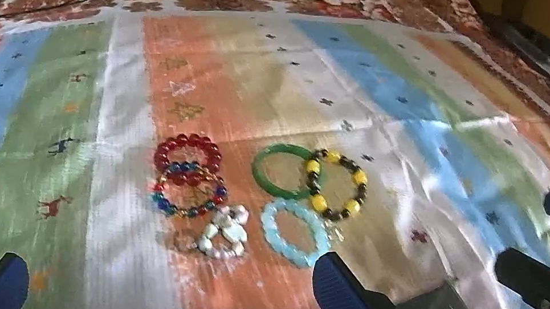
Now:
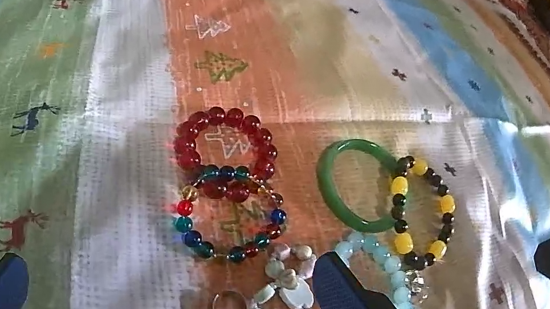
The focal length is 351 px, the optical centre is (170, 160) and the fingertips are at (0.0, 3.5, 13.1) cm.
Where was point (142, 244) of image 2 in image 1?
[132, 208]
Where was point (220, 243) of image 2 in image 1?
[182, 206]
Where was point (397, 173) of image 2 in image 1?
[310, 159]
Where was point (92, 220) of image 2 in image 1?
[100, 196]
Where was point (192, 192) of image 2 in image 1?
[164, 180]
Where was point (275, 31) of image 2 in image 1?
[228, 85]
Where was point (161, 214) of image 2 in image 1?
[144, 192]
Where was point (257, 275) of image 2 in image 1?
[207, 223]
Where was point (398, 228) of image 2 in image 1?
[312, 193]
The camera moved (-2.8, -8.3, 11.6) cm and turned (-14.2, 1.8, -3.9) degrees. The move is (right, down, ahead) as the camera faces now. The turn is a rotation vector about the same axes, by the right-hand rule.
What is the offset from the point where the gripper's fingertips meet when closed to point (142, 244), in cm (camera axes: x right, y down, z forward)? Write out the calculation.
Match in image 1: (132, 208)
Lens distortion: small
Without the rotation = (132, 208) rotated by (14.2, -1.8, 3.9) degrees = (121, 118)
Parallax in y = 118 - 244 = -126 px
Pixels from centre = 118 - 160 = -42 px
Depth = (focal length × move down - pixels from centre × move ahead) / parallax = (351 × (-8.3) - (-42) × 11.6) / (-126) = (-2913.3 - (-487.2)) / (-126) = -2426.1 / (-126) = 19.3 cm
Right of the camera = (x - centre x) × depth / focal length = (142 - 170) × 19.3 / 351 = -1.5 cm
Down from the camera = (y - centre y) × depth / focal length = (244 - 160) × 19.3 / 351 = 4.6 cm
Offset = (right, down, depth) - fingertips = (-1.5, 4.6, 19.3) - (0.0, 3.5, 13.1) = (-1.5, 1.1, 6.2) cm
Between the fingers? no
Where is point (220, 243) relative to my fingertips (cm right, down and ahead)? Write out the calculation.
Match in image 1: (182, 206)
Lens distortion: small
Without the rotation = (182, 206) rotated by (14.2, -1.8, 3.9) degrees = (171, 119)
Parallax in y = 119 - 243 = -124 px
Pixels from centre = 119 - 160 = -41 px
Depth = (focal length × move down - pixels from centre × move ahead) / parallax = (351 × (-8.3) - (-41) × 11.6) / (-124) = (-2913.3 - (-475.6)) / (-124) = -2437.7 / (-124) = 19.7 cm
Right of the camera ≈ 2.9 cm
Down from the camera ≈ 4.8 cm
Offset = (right, down, depth) - fingertips = (2.9, 4.8, 19.7) - (0.0, 3.5, 13.1) = (2.9, 1.3, 6.6) cm
Between the fingers? no
